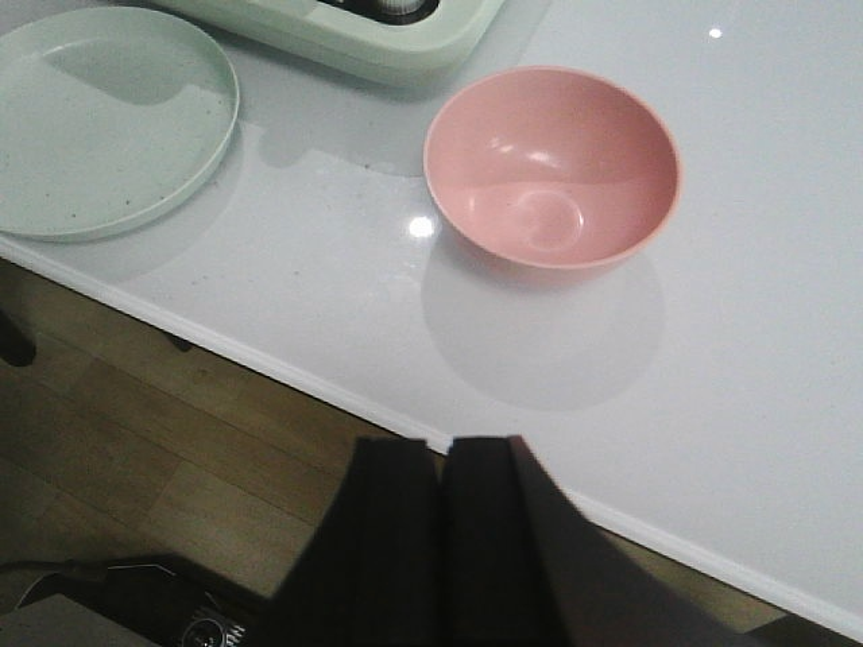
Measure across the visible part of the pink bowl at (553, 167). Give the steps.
True size ≈ 13.3 cm
Opposite edges: (425, 168), (677, 168)
Size in the image = 677 − 425 = 252 px
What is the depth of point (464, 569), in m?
0.080
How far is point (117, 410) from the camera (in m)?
1.150
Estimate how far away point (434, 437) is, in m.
0.340
